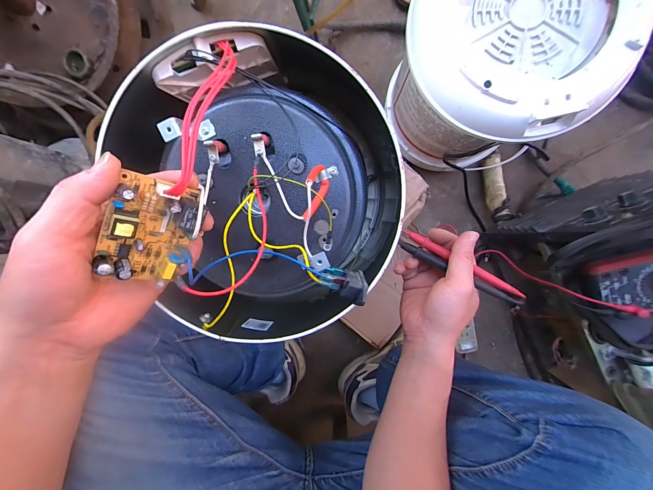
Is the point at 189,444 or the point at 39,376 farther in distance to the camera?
the point at 189,444

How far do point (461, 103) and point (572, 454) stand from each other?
36.1cm

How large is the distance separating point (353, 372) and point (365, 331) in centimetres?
8.9

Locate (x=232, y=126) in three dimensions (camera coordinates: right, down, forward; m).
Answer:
(-0.087, -0.109, 0.260)

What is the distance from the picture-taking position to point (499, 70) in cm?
33.7

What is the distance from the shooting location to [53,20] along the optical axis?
0.481 m

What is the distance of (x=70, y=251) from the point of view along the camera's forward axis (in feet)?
0.523

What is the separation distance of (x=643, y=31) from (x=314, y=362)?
0.727m

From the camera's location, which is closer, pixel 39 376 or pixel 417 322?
pixel 39 376

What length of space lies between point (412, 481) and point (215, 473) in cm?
21.8

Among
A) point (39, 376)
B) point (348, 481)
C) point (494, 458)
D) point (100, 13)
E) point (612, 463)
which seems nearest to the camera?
point (39, 376)

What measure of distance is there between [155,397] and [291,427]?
503 millimetres

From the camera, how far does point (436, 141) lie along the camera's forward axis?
472 millimetres

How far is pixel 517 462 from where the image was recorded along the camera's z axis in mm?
260

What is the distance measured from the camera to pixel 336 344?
657mm

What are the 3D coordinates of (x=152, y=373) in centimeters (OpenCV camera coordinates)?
(-16.3, 12.0, 26.2)

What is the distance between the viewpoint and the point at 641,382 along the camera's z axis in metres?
0.412

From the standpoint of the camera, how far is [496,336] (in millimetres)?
648

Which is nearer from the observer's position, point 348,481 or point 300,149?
point 300,149

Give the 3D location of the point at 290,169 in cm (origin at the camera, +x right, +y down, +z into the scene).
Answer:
(-3.3, -7.1, 26.3)

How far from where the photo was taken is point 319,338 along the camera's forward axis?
0.660 metres

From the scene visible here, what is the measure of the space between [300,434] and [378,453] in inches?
16.82

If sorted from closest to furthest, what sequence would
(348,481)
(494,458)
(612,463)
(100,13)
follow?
1. (612,463)
2. (494,458)
3. (348,481)
4. (100,13)
